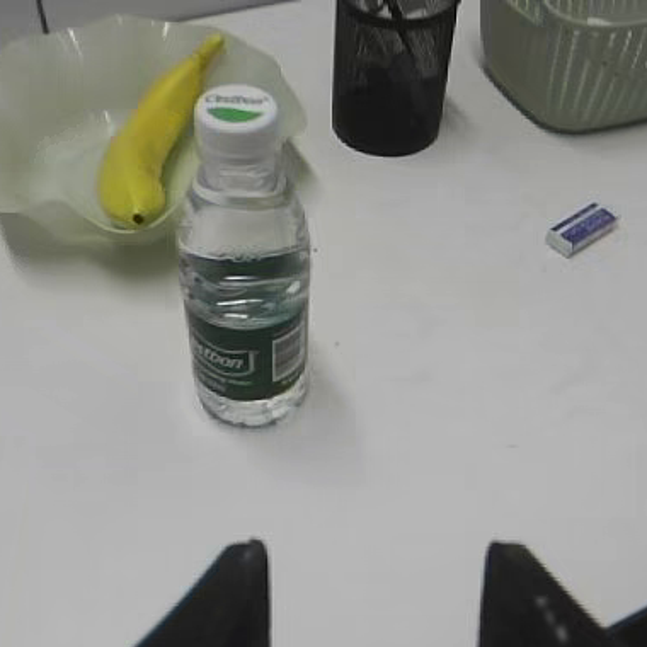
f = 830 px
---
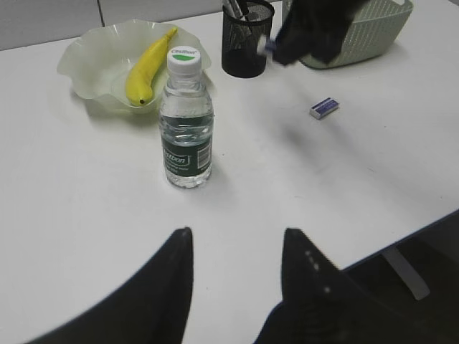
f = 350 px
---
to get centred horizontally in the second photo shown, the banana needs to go right.
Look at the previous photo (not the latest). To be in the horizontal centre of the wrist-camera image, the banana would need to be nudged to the right.
